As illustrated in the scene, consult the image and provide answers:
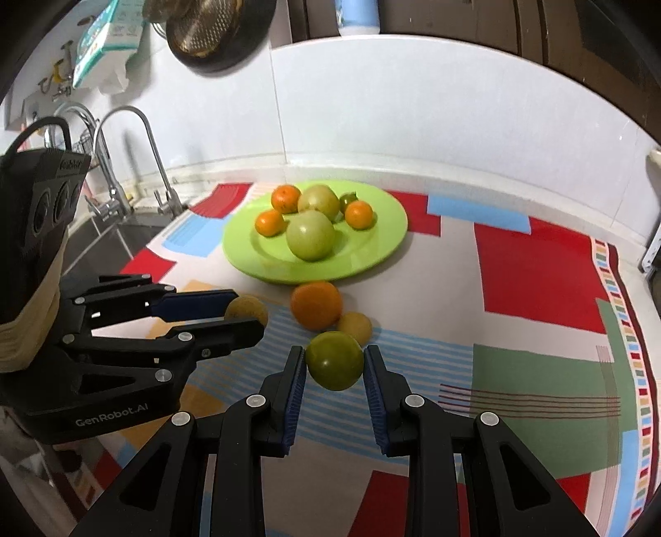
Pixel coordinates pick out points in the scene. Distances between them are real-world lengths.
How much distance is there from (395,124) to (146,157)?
23.82 inches

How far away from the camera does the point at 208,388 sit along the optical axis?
16.8 centimetres

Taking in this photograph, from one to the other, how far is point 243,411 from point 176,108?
1.853 feet

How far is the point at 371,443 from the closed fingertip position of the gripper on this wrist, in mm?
68

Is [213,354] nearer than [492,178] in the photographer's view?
Yes

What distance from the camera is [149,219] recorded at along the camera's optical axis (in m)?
0.45

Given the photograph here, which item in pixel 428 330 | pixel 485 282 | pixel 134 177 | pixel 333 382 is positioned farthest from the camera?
pixel 134 177

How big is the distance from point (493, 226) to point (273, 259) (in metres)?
0.28

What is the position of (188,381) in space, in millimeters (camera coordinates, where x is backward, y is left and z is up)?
(-172, 119, -79)

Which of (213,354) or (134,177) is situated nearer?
(213,354)

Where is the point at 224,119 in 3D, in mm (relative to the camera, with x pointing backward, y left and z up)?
(-352, 195, 293)

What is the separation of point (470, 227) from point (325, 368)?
11.06 inches

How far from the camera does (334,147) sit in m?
0.35

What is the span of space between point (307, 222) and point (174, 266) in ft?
0.62

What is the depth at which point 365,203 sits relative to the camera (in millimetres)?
282

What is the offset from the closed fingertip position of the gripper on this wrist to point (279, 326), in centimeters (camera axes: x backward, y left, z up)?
(-7.8, 4.7, 0.1)

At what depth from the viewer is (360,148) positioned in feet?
1.11

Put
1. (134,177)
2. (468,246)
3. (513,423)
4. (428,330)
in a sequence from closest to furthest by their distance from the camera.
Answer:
1. (513,423)
2. (428,330)
3. (468,246)
4. (134,177)

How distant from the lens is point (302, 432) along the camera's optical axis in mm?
145

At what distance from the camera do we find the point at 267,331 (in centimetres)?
20.4

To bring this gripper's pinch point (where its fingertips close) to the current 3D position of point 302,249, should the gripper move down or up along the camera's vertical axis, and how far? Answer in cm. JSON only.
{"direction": "up", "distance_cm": 7.0}

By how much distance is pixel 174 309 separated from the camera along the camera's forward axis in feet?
0.43

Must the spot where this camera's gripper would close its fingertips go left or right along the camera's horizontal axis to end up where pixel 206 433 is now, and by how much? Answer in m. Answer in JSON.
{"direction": "left", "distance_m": 0.041}

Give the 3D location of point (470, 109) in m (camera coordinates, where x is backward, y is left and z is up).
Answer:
(-0.237, -0.177, 0.227)

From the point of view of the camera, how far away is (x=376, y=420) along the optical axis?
0.261 ft

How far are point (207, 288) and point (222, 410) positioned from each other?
0.454 feet

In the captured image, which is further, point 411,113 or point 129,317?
point 411,113
